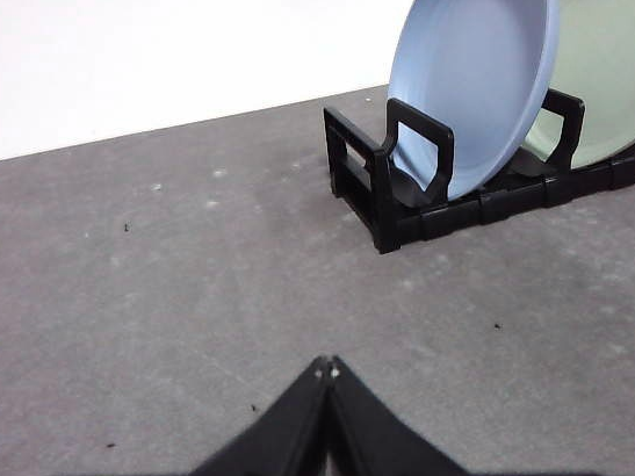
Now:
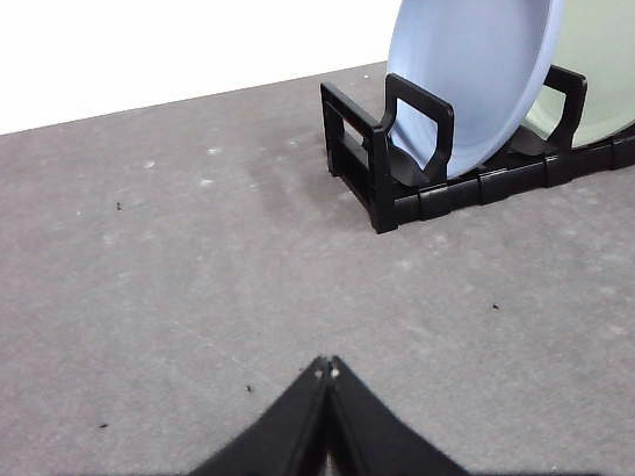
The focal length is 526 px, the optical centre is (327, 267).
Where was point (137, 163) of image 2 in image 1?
[144, 185]
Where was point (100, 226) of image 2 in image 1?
[108, 248]
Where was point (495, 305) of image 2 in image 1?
[496, 325]
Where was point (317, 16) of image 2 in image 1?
[320, 42]
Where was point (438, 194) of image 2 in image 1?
[439, 215]
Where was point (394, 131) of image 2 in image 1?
[395, 154]
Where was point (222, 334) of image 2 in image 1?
[227, 354]
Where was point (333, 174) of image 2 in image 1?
[336, 196]
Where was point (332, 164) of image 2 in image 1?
[335, 185]
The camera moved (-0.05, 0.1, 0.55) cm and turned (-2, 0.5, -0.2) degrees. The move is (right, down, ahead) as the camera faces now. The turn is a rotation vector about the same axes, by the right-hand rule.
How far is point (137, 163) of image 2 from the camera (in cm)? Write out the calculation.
In image 1: (144, 185)
Lens distortion: small
Corrected for the turn = (144, 185) rotated by (2, -0.5, 0.2) degrees = (138, 165)
Shift in y = 165 - 163 = 2 px, too small to triangulate
Depth ≈ 52.6 cm
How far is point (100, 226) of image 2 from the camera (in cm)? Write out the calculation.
In image 1: (108, 248)
Lens distortion: small
Corrected for the turn = (108, 248) rotated by (2, -0.5, 0.2) degrees = (102, 229)
Shift in y = 229 - 226 = 3 px, too small to triangulate
Depth ≈ 42.6 cm
